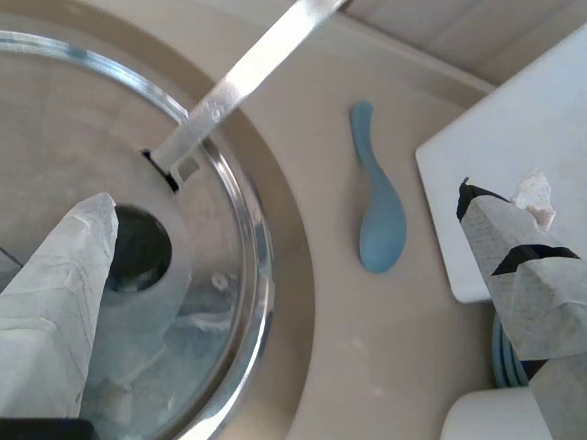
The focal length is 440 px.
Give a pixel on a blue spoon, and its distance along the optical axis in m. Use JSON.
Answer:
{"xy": [380, 206], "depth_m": 0.350}

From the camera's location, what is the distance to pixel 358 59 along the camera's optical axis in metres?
0.39

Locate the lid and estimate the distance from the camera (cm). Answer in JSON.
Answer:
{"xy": [20, 144], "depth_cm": 21.0}

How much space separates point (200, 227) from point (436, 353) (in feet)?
0.66

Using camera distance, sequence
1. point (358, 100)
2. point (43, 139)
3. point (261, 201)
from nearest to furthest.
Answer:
point (43, 139)
point (261, 201)
point (358, 100)

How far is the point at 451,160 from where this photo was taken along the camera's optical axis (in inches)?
14.61

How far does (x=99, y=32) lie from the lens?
0.25 m

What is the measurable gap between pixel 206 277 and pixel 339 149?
0.16 metres

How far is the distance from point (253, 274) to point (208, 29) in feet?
0.57

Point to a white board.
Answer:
[534,144]

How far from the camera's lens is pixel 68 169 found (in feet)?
0.72

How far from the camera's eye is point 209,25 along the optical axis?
1.014 feet

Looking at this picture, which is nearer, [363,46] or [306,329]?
[306,329]

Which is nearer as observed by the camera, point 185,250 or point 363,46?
point 185,250

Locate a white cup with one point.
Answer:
[493,419]

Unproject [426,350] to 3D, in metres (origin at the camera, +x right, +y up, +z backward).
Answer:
(0.096, -0.096, -0.332)

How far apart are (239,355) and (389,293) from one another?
13.5 centimetres

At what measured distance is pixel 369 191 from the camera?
355 millimetres

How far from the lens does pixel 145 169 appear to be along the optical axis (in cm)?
24.7

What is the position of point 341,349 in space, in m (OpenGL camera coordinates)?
(0.030, -0.084, -0.289)

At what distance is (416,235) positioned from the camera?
1.210 ft
